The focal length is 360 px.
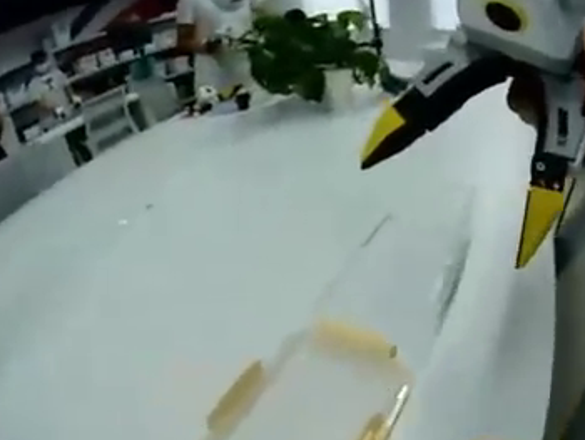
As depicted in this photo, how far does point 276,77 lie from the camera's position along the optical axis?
875mm

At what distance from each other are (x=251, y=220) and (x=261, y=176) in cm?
14.4

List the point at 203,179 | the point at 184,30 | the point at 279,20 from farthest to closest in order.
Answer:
the point at 184,30 → the point at 279,20 → the point at 203,179

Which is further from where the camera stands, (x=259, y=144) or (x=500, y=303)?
(x=259, y=144)

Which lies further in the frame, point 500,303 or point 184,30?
point 184,30

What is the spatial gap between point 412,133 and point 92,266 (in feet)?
1.455

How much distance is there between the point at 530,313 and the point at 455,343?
8.9 cm

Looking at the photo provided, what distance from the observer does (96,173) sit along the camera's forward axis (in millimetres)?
874

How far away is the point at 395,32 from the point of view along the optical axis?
15.286 ft

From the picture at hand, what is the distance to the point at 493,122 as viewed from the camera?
2.467ft

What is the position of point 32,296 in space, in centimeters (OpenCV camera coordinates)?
(-38.8, 9.3, 41.7)

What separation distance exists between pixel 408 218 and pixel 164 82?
2.493m

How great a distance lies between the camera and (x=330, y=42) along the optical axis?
32.06 inches

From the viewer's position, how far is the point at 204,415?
232 millimetres

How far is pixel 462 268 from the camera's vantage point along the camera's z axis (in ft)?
1.090

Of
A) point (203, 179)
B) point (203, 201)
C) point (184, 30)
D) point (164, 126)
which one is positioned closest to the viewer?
point (203, 201)

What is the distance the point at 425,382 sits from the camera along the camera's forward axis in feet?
0.756

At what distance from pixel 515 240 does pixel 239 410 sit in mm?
350

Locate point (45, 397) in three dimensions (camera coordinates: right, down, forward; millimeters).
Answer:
(-251, 162, 259)

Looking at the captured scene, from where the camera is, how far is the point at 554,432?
0.190 meters

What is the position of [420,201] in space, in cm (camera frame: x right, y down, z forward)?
(17.0, -2.9, 45.5)

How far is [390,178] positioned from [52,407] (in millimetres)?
525

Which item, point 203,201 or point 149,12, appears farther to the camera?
point 149,12
